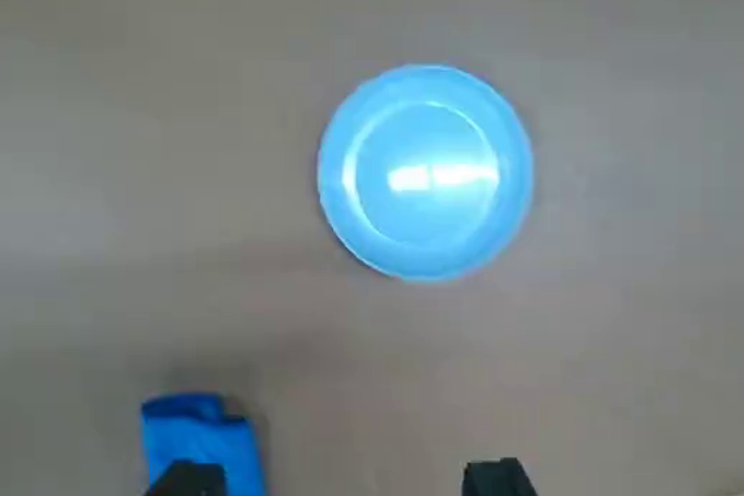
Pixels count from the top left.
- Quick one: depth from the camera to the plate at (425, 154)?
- 52.7 cm
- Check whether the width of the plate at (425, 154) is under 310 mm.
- yes
